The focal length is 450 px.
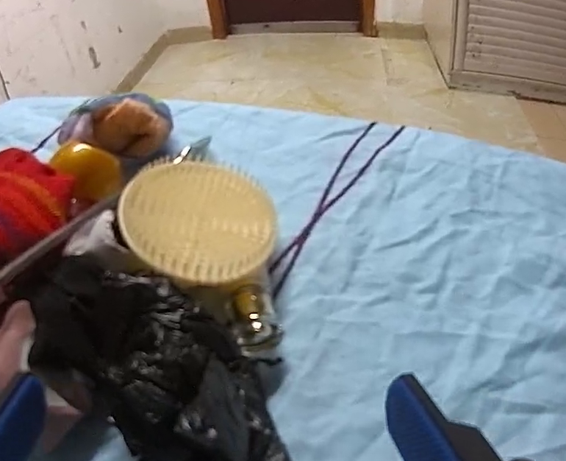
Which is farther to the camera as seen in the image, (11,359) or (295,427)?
(295,427)

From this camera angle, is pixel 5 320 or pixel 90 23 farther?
pixel 90 23

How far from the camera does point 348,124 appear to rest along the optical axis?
25.8cm

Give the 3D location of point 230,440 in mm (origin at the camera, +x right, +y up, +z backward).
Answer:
(-12, -51, -101)

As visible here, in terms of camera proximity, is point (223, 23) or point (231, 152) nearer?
point (231, 152)

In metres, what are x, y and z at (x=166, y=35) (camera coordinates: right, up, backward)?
(-0.644, 1.149, -2.413)

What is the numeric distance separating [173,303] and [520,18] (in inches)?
77.63

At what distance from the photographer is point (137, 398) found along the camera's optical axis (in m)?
0.108

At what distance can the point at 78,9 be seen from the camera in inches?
60.91

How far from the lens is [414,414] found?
9.6 cm

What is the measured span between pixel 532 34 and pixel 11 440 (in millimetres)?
2077

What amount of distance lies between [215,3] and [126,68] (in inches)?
26.00

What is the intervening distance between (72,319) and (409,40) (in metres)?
2.471

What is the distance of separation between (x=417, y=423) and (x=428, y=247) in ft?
0.348

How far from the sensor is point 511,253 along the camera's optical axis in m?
0.183

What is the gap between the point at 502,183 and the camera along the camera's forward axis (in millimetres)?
213

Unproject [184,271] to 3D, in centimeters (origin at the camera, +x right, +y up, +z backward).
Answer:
(-3.2, -1.3, -14.7)

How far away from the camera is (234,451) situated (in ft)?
0.329

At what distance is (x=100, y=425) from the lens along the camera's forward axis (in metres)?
0.137

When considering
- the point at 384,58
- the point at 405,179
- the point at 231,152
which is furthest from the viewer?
the point at 384,58

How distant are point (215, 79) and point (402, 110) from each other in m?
0.872

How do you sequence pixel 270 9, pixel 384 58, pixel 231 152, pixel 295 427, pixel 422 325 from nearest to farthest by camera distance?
pixel 295 427 → pixel 422 325 → pixel 231 152 → pixel 384 58 → pixel 270 9

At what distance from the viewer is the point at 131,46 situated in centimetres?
203.4
